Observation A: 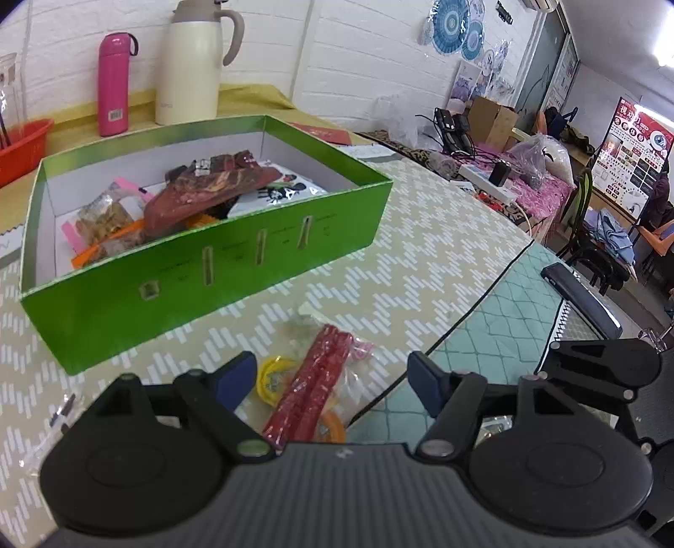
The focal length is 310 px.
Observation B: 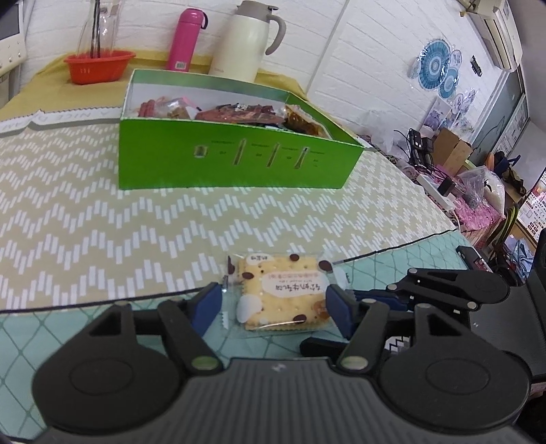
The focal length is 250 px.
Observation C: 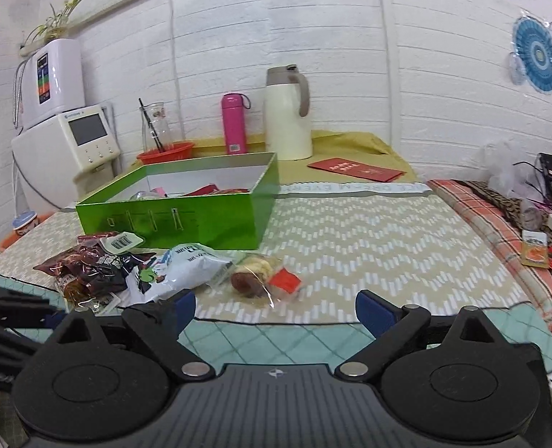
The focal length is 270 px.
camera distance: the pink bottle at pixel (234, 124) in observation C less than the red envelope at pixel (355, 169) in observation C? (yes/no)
no
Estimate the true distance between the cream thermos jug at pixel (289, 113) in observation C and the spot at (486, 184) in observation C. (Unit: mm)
They're about 667 mm apart.
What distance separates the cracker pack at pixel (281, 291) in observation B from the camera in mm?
The camera is 161 mm from the cracker pack at pixel (281, 291) in observation B.
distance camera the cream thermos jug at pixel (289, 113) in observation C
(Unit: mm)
Somewhere near 664 mm.
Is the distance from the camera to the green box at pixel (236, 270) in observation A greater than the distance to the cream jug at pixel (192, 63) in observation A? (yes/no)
no
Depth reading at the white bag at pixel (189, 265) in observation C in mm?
It's roughly 239 mm from the lens.
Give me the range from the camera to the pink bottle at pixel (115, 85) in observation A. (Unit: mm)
Depth: 358 mm.
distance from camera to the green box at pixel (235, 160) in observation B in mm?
235 mm, roughly.
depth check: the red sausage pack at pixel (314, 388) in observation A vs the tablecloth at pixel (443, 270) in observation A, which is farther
The tablecloth.
